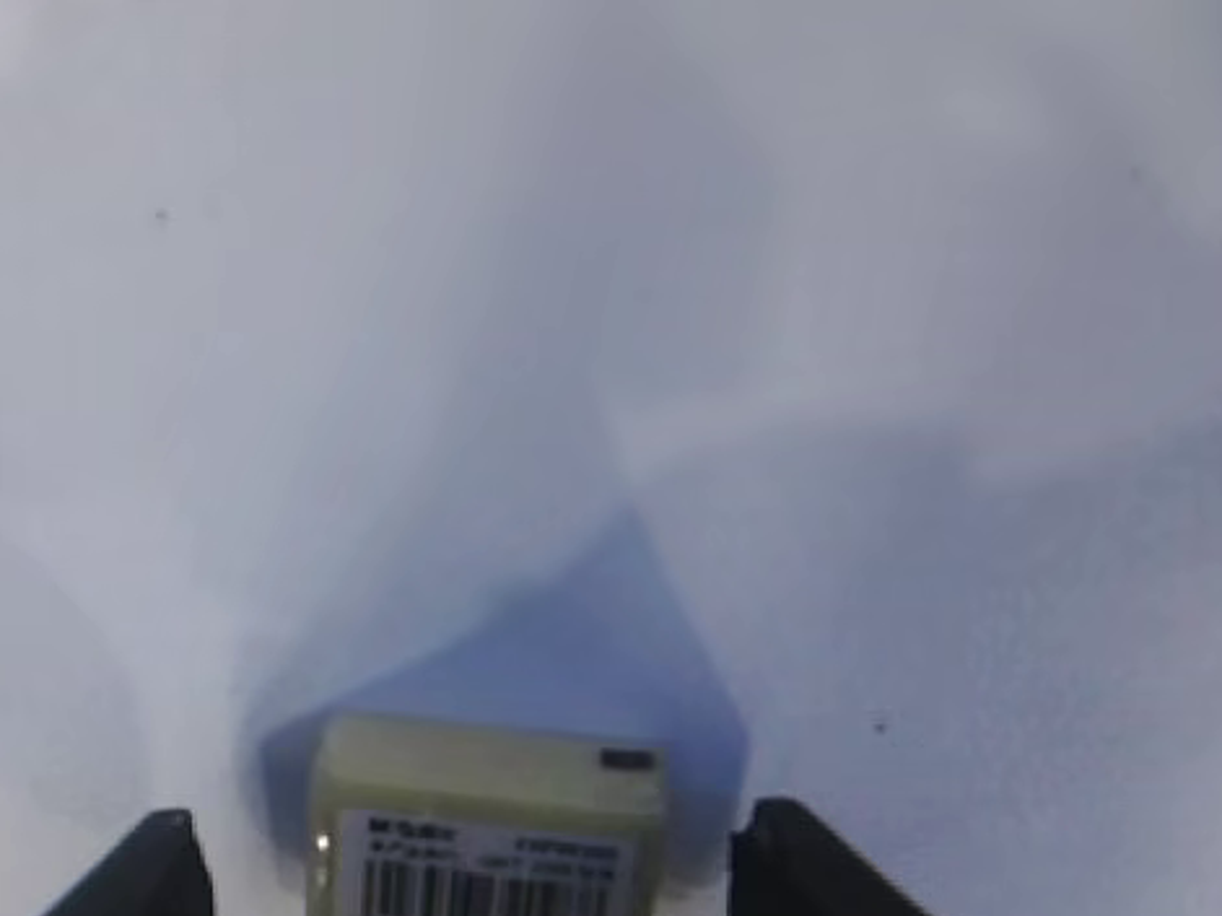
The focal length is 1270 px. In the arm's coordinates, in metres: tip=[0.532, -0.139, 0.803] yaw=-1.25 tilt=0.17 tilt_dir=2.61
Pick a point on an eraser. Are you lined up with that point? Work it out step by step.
Eraser: at (483, 852)
Spot straight below the gripper: (460, 839)
Offset right in the image ≈ 0.003 m
Offset up in the image ≈ 0.002 m
Image right, in the arm's axes = (cos(yaw), sin(yaw)) = (cos(-1.25), sin(-1.25)) = (0.315, -0.949)
Image up, in the arm's axes = (-sin(yaw), cos(yaw)) = (0.949, 0.315)
Move = offset right · image right + offset up · image up = 0.003 · (0.315, -0.949) + 0.002 · (0.949, 0.315) = (0.003, -0.002) m
Goal = tip + move = (0.532, -0.139) + (0.003, -0.002) = (0.535, -0.141) m
Distance to move = √(0.003² + (-0.002)²) = 0.004 m
Lined up (within 0.02 m)? 0.004 < 0.02, so yes
